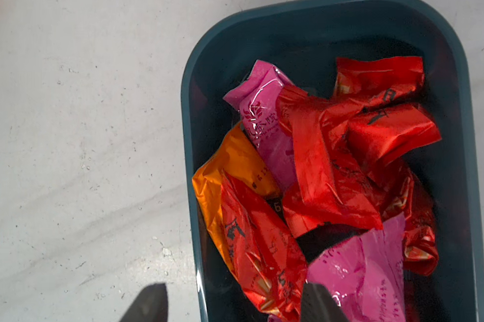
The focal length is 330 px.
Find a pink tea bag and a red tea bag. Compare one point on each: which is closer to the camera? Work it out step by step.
Pink tea bag: pixel (254, 95), depth: about 22.8 cm
Red tea bag: pixel (270, 267), depth: about 18.6 cm
Depths: 18.6 < 22.8
Closer: red tea bag
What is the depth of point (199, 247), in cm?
21.3
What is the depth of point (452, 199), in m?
0.19
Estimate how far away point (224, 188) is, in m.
0.20
